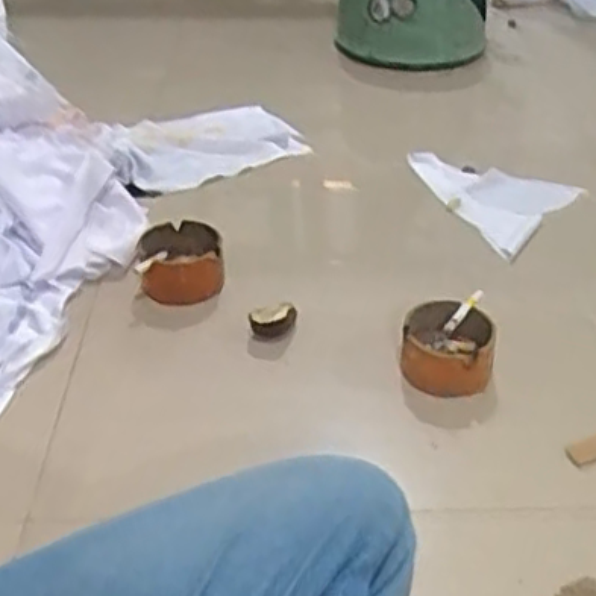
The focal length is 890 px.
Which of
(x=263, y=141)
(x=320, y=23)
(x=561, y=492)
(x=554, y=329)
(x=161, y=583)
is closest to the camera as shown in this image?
(x=161, y=583)

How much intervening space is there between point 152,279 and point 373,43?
0.754 metres

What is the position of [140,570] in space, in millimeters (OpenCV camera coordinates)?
(-83, 144, 480)

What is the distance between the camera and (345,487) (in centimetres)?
53.5

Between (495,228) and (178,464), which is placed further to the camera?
(495,228)

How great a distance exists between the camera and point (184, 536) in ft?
1.640

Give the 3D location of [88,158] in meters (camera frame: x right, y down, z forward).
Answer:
(-0.236, -0.158, 1.025)

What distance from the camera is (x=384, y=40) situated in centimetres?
147.0

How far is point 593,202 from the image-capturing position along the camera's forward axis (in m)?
1.093

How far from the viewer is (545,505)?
0.694 metres

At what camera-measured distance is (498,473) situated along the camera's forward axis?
724 millimetres

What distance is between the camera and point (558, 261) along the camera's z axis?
1031mm

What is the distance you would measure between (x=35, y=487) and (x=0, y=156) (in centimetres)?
41.0

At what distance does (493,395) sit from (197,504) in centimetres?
35.2

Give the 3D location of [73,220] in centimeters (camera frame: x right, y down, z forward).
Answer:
(-23.7, -8.2, 96.0)

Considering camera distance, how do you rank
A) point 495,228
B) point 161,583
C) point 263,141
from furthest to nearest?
point 263,141 → point 495,228 → point 161,583

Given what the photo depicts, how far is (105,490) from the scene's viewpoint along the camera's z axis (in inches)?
27.91

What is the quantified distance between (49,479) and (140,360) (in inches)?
6.48

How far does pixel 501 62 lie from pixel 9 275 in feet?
3.214

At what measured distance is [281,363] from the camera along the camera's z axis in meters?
0.834

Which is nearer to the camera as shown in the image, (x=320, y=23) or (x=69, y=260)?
(x=69, y=260)

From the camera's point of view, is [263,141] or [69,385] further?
[263,141]

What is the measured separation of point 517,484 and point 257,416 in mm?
229
